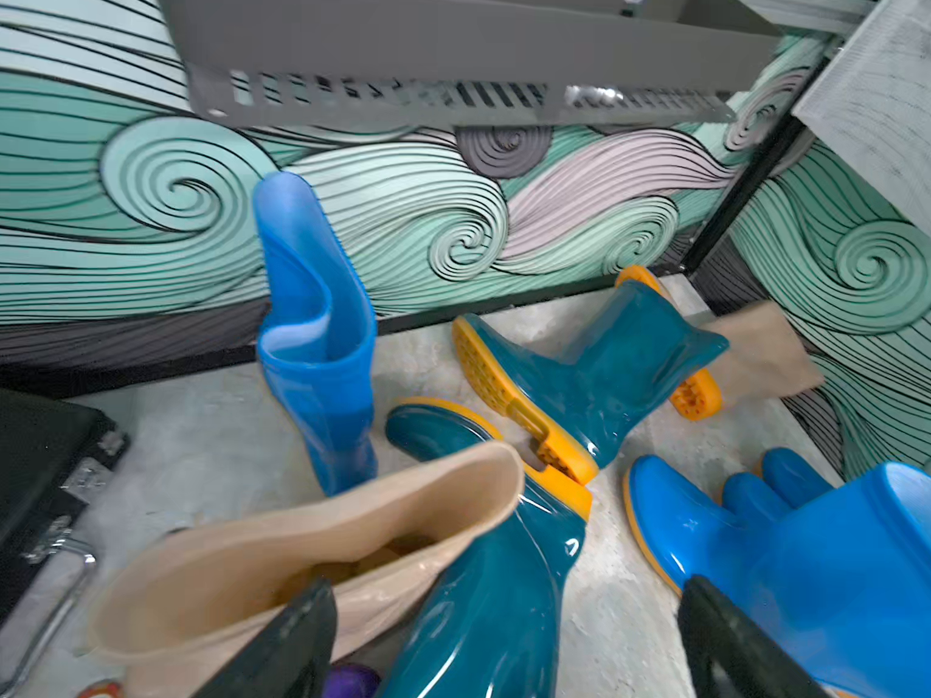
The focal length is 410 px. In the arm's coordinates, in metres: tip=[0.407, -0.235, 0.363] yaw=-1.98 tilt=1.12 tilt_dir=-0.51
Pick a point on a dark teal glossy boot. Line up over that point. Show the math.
Dark teal glossy boot: pixel (578, 396)
Going straight down, the gripper lands at: (434, 654)
Error right in the image ≈ 0.144 m
Error up in the image ≈ 0.238 m
Image right, in the arm's axes = (cos(yaw), sin(yaw)) = (cos(-1.98), sin(-1.98)) = (-0.398, -0.917)
Image up, in the arm's axes = (-sin(yaw), cos(yaw)) = (0.917, -0.398)
Move = error right × image right + error up × image up = 0.144 × (-0.398, -0.917) + 0.238 × (0.917, -0.398) = (0.161, -0.227) m
Target = tip + move = (0.407, -0.235) + (0.161, -0.227) = (0.568, -0.462) m
Length of the move = √(0.161² + (-0.227)²) = 0.278 m
Lined up before moving (within 0.02 m)? 0.278 ≥ 0.02, so no
